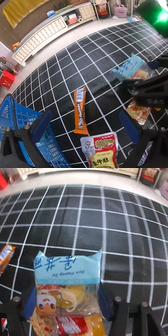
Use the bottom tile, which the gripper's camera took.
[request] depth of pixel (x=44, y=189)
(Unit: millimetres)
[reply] 225mm
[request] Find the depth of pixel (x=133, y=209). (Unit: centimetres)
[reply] 19cm
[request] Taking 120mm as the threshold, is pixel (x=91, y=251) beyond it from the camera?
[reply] Yes
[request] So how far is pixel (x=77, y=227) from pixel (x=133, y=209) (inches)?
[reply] 6in
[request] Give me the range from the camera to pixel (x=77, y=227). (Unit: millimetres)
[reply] 175mm
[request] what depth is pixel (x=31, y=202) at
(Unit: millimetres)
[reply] 206mm
